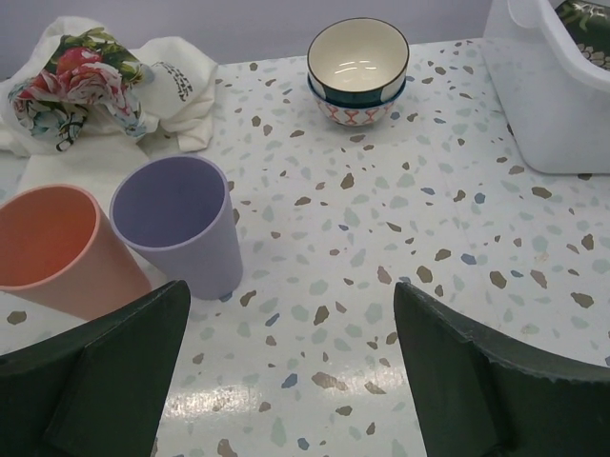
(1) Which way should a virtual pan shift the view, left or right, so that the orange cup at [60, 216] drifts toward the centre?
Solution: Left
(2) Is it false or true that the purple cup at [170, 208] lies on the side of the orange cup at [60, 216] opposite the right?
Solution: False
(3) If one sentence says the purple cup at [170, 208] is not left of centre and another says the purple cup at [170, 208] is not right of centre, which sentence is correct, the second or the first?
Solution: The second
